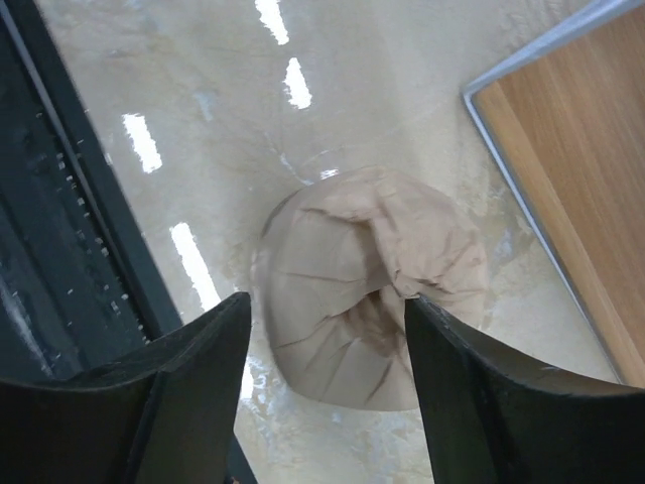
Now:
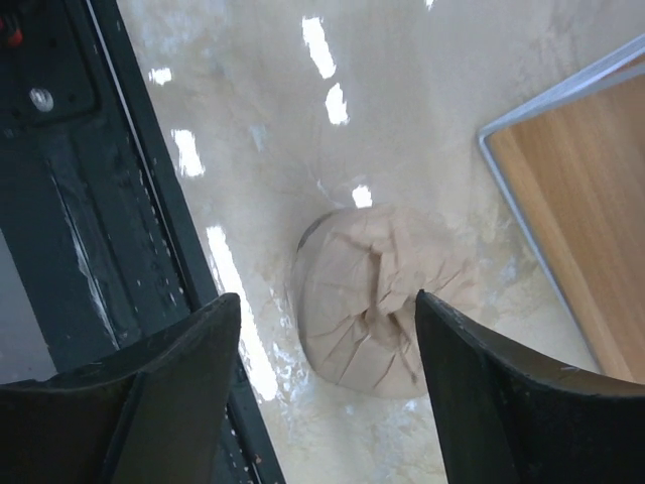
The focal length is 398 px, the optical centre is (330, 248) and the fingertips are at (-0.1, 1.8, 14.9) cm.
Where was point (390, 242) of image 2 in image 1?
[380, 211]
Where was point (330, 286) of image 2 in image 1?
[304, 278]
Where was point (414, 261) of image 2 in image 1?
[417, 231]
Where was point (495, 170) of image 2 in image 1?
[484, 133]
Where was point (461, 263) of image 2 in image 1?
[468, 234]
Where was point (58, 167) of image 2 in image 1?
out of view
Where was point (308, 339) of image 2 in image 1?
[282, 348]
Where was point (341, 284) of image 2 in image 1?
[317, 275]
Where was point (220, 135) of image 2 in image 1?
[158, 105]
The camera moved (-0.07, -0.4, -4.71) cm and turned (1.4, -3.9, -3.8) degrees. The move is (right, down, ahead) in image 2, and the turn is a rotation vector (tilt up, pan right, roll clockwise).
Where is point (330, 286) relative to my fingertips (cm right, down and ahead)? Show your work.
In image 1: (304, 278)
Lens distortion: small
Corrected for the turn = (304, 278) rotated by (-1.4, 3.9, 3.8) degrees = (329, 287)
Parallax in x = 329 - 330 = -1 px, too small to triangulate
Depth by eye ≈ 20.2 cm
Right of the camera = (x - centre x) · depth / focal length = (330 - 330) · 20.2 / 398 = 0.0 cm
Down from the camera = (y - centre y) · depth / focal length = (286 - 248) · 20.2 / 398 = 1.9 cm
Offset = (right, down, depth) - fingertips = (0.0, 1.9, 20.2) - (-0.1, 1.8, 14.9) = (0.1, 0.1, 5.3) cm
Would the fingertips close on that exact spot? no
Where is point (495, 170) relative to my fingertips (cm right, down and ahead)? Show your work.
In image 1: (484, 133)
Lens distortion: small
Corrected for the turn = (484, 133) rotated by (-1.4, 3.9, 3.8) degrees = (522, 152)
Parallax in x = 522 - 495 = 27 px
Pixels from centre = 522 - 330 = 192 px
Depth = (focal length · move right - pixels from centre · move ahead) / parallax = (398 · (-0.07) - 192 · (-4.71)) / 27 = (-27.86 - (-904.32)) / 27 = 876.46 / 27 = 32.5 cm
Right of the camera = (x - centre x) · depth / focal length = (495 - 330) · 32.5 / 398 = 13.5 cm
Down from the camera = (y - centre y) · depth / focal length = (170 - 248) · 32.5 / 398 = -6.4 cm
Offset = (right, down, depth) - fingertips = (13.5, -6.4, 32.5) - (-0.1, 1.8, 14.9) = (13.6, -8.2, 17.6) cm
Would the fingertips close on that exact spot? no
